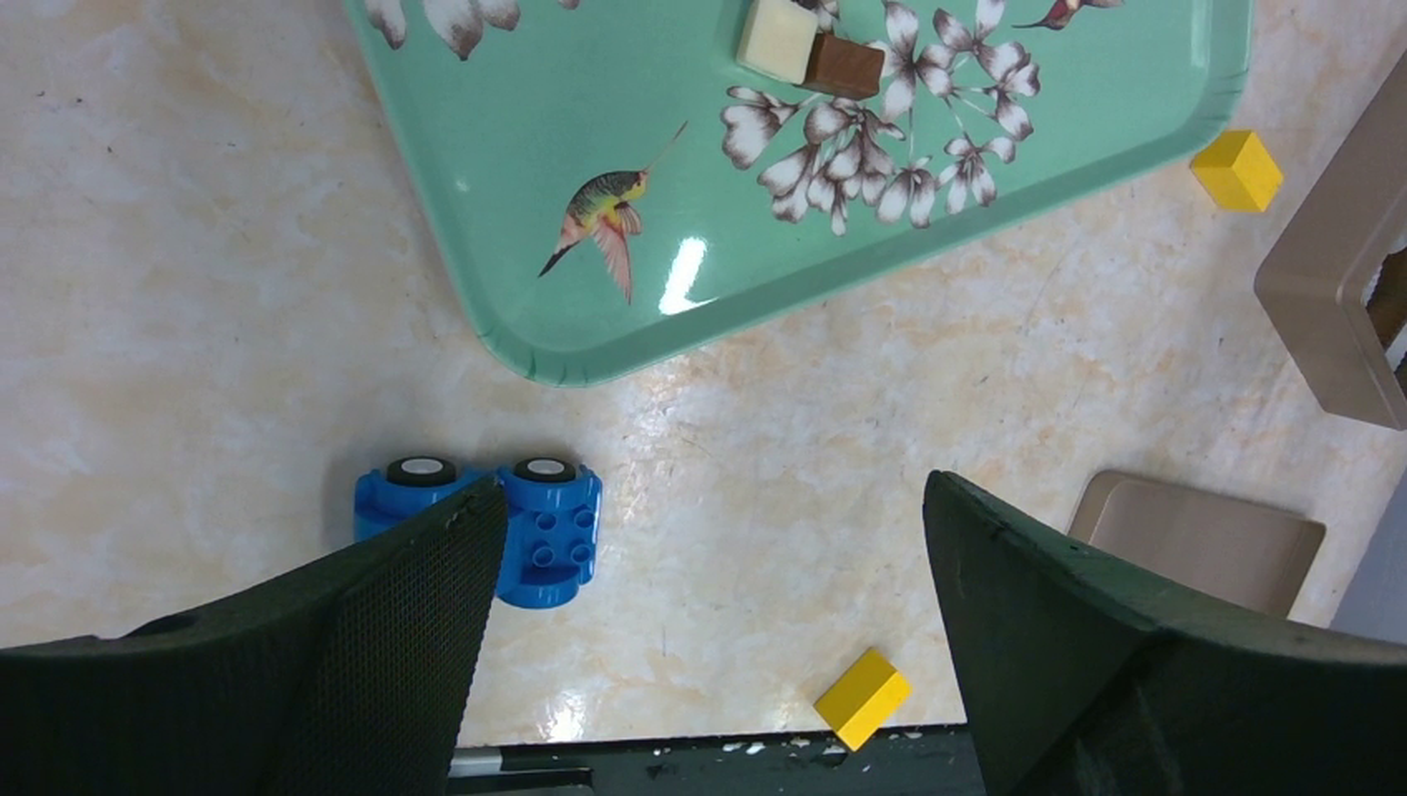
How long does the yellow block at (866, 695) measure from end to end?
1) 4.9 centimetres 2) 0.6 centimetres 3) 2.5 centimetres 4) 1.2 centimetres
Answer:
1)
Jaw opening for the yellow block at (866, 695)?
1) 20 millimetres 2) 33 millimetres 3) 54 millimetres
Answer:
2)
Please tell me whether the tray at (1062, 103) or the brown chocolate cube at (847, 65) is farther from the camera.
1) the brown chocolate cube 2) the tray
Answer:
2)
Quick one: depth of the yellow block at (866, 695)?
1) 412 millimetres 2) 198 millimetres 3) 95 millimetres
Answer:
1)
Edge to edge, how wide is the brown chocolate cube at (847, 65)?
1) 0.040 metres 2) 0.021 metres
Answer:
2)
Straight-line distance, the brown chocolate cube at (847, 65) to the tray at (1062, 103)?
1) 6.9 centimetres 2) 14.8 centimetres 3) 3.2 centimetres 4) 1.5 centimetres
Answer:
2)
